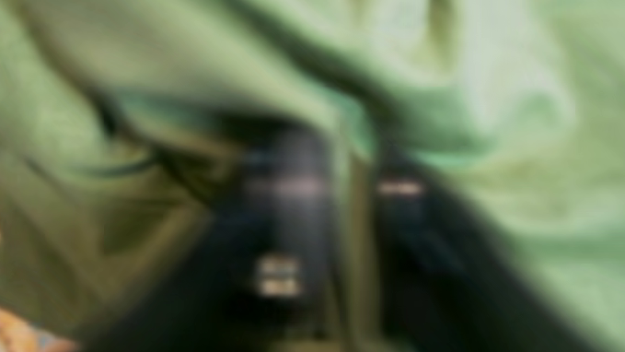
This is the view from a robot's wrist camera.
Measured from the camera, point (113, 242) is 0.134 m away.
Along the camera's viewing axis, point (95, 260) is 0.135 m out.
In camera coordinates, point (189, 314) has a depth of 0.066 m.
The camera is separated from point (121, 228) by 0.134 m.
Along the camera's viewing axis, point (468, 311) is 0.064 m out.
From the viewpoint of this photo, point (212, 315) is 0.066 m away.
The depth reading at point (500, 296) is 0.067 m.
